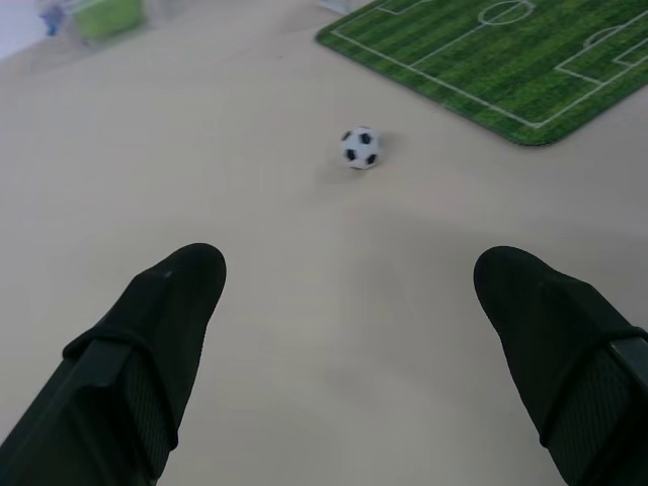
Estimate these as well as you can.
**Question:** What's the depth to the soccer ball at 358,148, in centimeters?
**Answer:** 22.3 centimeters

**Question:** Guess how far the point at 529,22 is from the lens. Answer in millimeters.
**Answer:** 272 millimeters

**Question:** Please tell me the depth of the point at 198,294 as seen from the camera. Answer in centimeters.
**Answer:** 8.8 centimeters

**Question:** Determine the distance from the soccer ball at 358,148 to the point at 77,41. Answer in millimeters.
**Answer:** 553 millimeters

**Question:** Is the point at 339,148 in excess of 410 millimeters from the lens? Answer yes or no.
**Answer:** no

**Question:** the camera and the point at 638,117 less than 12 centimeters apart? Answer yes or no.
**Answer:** no

